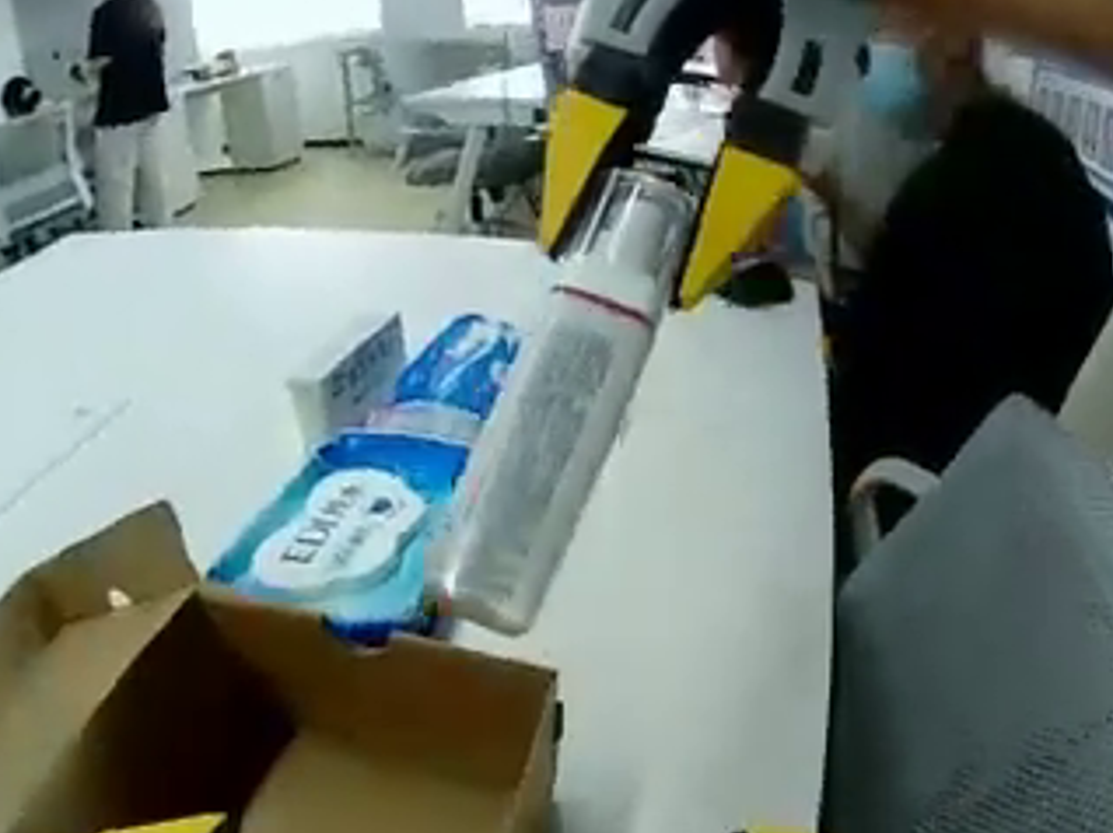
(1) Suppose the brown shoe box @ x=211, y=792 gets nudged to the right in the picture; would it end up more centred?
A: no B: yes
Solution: B
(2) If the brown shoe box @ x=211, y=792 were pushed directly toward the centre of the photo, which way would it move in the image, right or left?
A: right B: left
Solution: A
